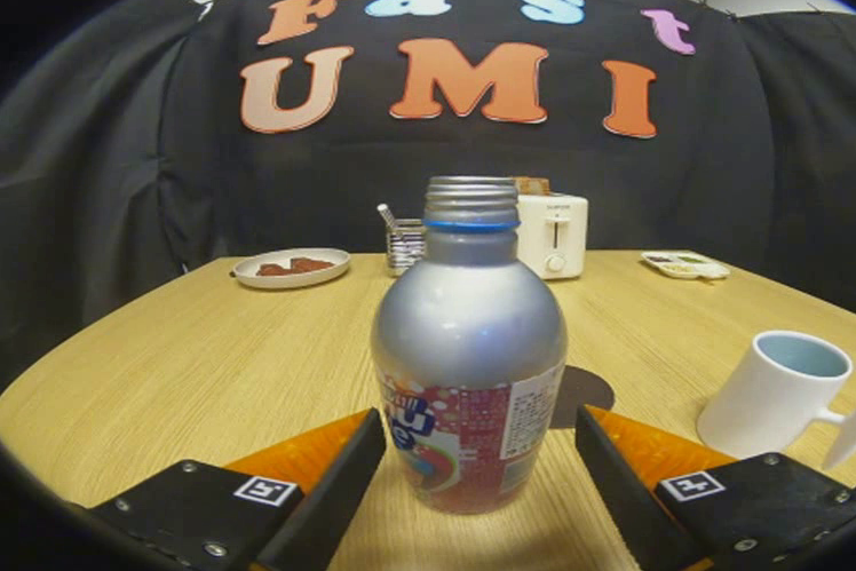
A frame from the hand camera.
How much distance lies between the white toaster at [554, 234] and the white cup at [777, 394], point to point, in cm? 44.1 centimetres
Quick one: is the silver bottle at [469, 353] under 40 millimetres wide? no
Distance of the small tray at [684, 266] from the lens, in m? 0.588 metres
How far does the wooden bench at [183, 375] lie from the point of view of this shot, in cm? 25.5 centimetres
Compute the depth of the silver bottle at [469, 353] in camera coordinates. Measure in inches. 4.0 inches
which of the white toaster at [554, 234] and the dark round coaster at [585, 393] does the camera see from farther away the white toaster
